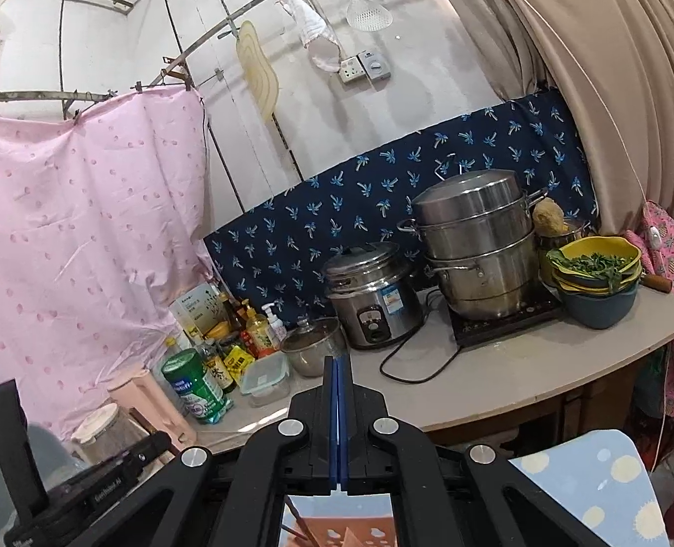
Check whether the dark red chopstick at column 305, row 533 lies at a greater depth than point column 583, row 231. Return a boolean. false
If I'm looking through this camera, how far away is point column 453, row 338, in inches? It's 29.2 inches away.
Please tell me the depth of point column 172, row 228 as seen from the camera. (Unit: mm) Roughly 985 millimeters from the viewpoint.
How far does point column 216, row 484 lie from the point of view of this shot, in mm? Point column 216, row 484 sits about 61 millimeters away.
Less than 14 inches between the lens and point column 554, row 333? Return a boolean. false
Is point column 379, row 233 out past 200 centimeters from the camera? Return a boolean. false
